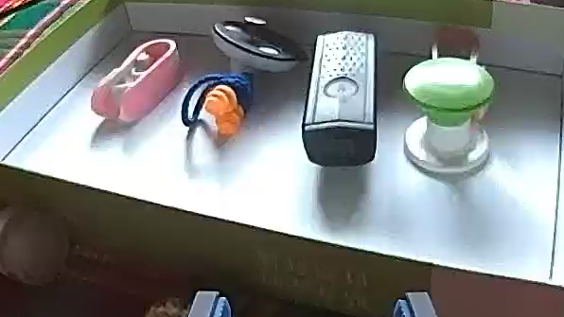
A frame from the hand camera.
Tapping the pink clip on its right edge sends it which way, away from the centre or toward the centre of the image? Away from the centre
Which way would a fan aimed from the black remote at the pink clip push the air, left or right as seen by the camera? Left
